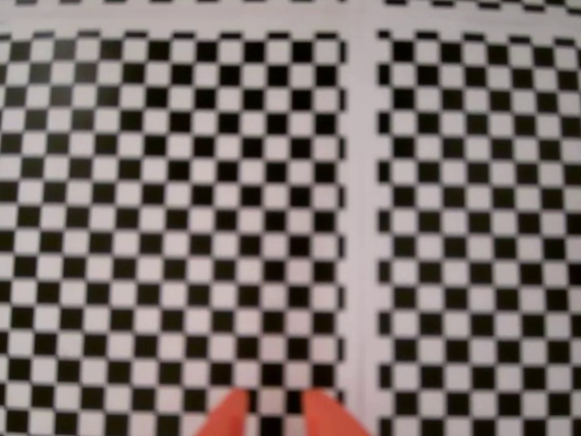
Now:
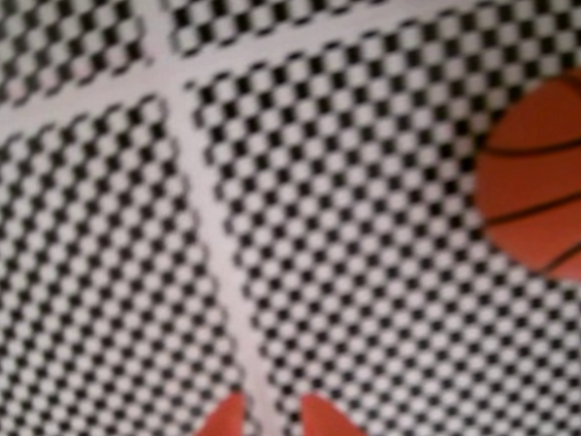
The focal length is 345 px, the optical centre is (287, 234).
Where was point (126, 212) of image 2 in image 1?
[247, 164]
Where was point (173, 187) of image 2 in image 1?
[322, 148]
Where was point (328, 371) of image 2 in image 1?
out of view
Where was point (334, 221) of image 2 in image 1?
[533, 253]
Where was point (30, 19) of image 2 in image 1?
out of view
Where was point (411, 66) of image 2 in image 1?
out of view
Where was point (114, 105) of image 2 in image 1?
[281, 32]
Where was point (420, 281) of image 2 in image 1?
out of view
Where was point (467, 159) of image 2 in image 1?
out of view
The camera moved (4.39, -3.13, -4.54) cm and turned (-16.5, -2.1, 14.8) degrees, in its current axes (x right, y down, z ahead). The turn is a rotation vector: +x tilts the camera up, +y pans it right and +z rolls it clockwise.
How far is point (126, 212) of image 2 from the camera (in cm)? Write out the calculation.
In image 1: (247, 164)
Lens distortion: small
Without the rotation = (247, 164) rotated by (16.5, 2.1, -14.8) degrees = (224, 66)
Disparity in y = 66 − 212 = -146 px
Pixels from centre = 66 − 234 = -168 px
Depth = (focal length × move down − pixels from centre × move ahead) / disparity = (345 × (-3.13) − (-168) × (-4.54)) / (-146) = (-1079.85 − 762.72) / (-146) = -1842.57 / (-146) = 12.6 cm
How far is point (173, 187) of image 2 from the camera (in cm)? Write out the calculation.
In image 1: (322, 148)
Lens distortion: small
Without the rotation = (322, 148) rotated by (16.5, 2.1, -14.8) degrees = (300, 22)
Disparity in y = 22 − 187 = -165 px
Pixels from centre = 22 − 234 = -212 px
Depth = (focal length × move down − pixels from centre × move ahead) / disparity = (345 × (-3.13) − (-212) × (-4.54)) / (-165) = (-1079.85 − 962.48) / (-165) = -2042.33 / (-165) = 12.4 cm
